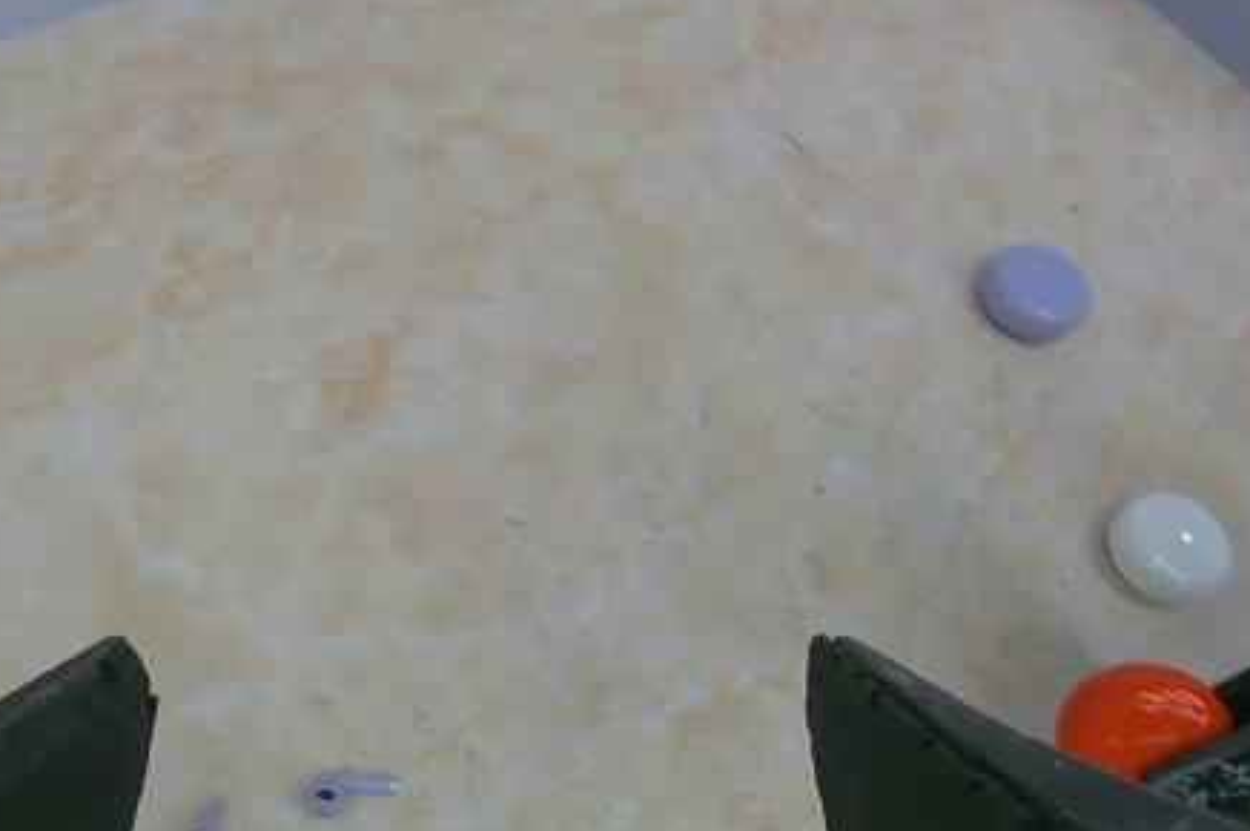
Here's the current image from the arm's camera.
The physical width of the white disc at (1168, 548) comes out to 0.048 metres.
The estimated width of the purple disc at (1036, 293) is 0.047 metres.
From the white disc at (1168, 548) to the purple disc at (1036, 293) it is 0.132 metres.
